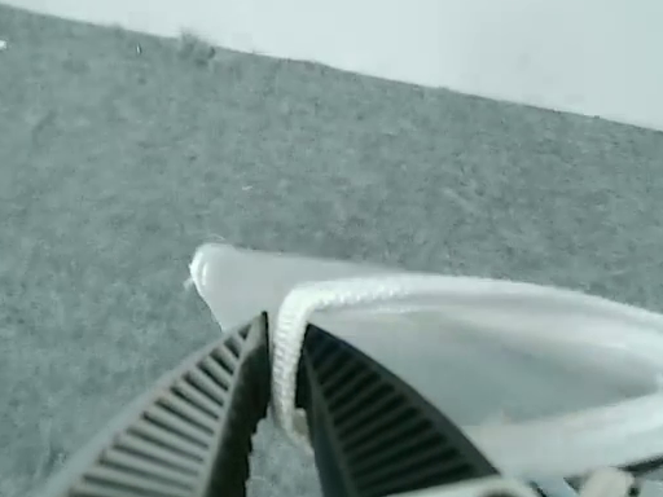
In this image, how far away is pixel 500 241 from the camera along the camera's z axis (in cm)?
36.2

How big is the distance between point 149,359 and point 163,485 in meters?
0.24

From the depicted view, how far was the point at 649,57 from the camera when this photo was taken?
43.8cm

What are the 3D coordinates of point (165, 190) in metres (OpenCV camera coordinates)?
(-0.105, -0.036, 0.370)

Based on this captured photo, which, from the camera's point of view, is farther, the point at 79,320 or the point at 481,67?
the point at 481,67

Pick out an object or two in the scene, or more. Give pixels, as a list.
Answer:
- pouch (491, 348)

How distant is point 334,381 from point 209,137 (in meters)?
0.32

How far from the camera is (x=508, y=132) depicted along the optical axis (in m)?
0.42

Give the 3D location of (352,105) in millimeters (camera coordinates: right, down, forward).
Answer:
(16, -104, 424)

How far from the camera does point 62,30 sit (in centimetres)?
45.2

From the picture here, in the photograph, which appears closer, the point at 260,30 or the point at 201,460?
the point at 201,460

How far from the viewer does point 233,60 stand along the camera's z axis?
1.453ft

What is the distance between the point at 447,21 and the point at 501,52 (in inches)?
1.91

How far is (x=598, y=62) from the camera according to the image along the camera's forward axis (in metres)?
0.44

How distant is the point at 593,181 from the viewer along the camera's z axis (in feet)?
1.29

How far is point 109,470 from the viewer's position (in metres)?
0.08

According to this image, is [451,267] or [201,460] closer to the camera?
[201,460]

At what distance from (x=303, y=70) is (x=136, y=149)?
0.457 feet
